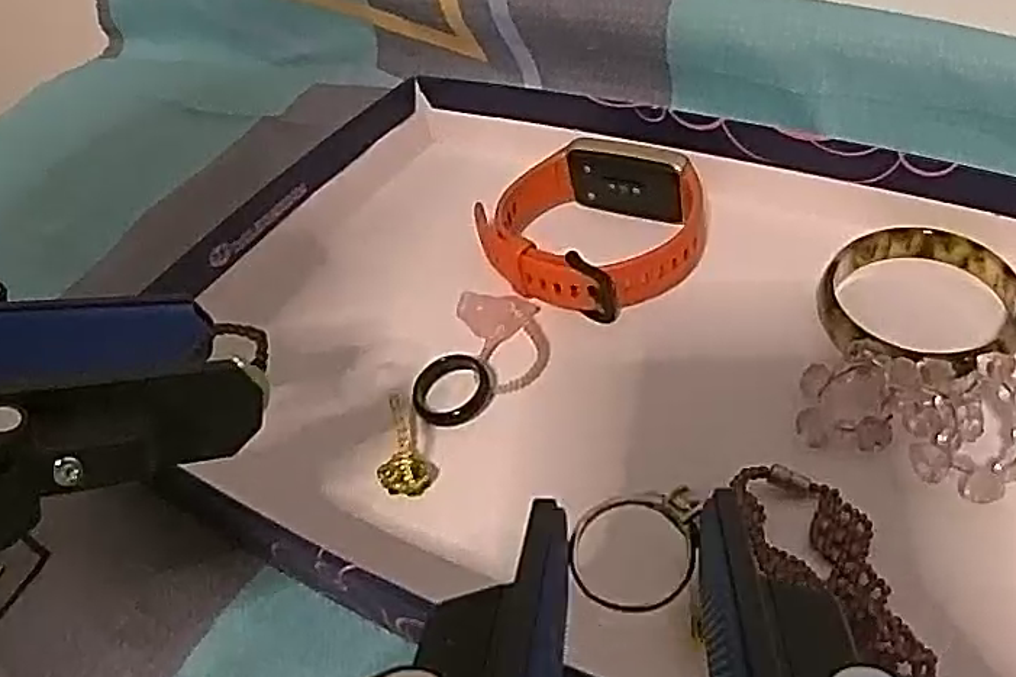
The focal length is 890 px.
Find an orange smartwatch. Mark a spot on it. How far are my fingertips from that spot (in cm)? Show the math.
Where the fingertips would meet: at (635, 550), depth ≈ 12.9 cm
Orange smartwatch: at (609, 177), depth ≈ 29.1 cm
Forward = object depth - fingertip depth = 29.1 - 12.9 = 16.2 cm
Right of the fingertips ≈ -0.7 cm
Down from the fingertips ≈ -7.9 cm
Total distance = √(forward² + right² + down²) = √(16.2² + (-0.7)² + (-7.9)²) = 18.0 cm
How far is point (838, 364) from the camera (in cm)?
23.8
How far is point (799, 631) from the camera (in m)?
0.092
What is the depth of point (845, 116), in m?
0.335
